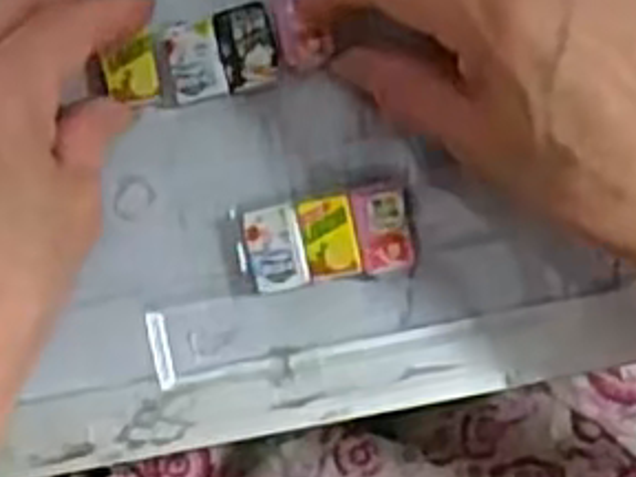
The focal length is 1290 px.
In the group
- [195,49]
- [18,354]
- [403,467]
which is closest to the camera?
[18,354]

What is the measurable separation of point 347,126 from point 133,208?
74 mm

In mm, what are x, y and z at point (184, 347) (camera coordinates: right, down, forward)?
(-43, 35, 415)

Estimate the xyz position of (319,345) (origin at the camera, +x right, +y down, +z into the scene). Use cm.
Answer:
(0.0, 3.4, 41.5)

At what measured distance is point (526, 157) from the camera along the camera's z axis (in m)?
0.359

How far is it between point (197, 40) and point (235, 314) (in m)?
0.089

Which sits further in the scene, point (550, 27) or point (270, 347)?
point (270, 347)

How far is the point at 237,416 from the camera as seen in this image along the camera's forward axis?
0.411m

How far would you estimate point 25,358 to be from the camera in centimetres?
33.9

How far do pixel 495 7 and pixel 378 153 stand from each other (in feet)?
0.273

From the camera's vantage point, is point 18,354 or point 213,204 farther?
point 213,204

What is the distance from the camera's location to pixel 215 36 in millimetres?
410

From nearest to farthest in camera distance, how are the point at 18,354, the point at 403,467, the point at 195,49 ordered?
the point at 18,354, the point at 195,49, the point at 403,467

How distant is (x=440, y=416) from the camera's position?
497 millimetres

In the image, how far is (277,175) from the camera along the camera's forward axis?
41.6 cm

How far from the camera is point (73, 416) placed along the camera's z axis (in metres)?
0.414

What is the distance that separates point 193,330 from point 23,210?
94 millimetres

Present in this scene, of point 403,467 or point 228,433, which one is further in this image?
point 403,467

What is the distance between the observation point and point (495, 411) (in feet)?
1.611

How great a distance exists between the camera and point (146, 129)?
41.6cm

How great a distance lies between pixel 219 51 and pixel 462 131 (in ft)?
0.276

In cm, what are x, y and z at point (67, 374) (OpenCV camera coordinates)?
(-8.1, 4.4, 41.6)

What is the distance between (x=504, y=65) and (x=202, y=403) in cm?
14.5
